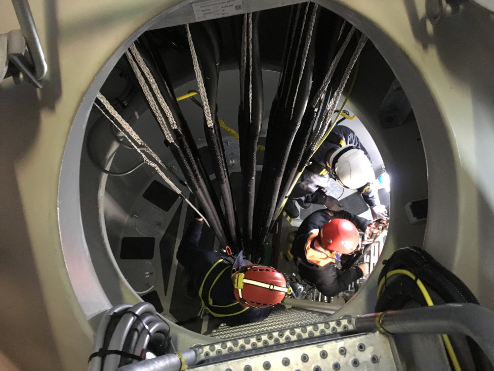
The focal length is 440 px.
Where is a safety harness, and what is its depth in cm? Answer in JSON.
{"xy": [209, 287], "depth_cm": 234.8}
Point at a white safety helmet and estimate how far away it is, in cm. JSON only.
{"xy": [351, 167], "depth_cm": 261.3}
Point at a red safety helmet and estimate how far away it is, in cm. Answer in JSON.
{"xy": [259, 286], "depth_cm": 203.2}
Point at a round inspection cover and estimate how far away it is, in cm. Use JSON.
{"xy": [139, 275], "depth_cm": 289.6}
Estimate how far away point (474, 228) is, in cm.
136.2
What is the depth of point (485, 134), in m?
1.365
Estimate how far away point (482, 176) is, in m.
1.356
